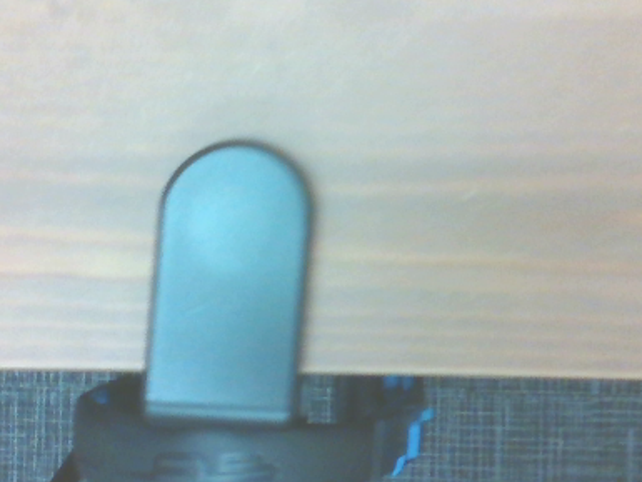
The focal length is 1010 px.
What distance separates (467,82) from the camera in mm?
252

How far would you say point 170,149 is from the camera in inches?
10.04

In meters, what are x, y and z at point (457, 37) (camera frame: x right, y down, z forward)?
(0.034, -0.050, 0.252)

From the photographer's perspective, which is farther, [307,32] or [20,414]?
[20,414]

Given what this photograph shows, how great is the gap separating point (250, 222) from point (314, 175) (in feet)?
0.068

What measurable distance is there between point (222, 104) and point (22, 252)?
63 mm

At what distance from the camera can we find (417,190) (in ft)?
0.837

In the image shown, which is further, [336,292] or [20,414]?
[20,414]

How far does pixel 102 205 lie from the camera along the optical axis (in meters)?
0.255

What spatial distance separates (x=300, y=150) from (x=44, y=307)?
0.251 feet

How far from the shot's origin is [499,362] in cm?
25.7

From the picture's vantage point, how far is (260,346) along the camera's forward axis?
9.86 inches

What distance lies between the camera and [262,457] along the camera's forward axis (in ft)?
0.814

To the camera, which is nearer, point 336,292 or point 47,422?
point 336,292

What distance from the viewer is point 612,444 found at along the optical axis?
0.987m

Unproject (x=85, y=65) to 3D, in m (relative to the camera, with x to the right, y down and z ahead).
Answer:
(-0.060, -0.044, 0.255)

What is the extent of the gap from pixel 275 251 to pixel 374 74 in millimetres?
51

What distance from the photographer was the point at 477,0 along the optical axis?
0.822 ft

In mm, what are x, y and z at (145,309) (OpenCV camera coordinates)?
(-45, 17, 256)

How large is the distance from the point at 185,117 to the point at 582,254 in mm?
105
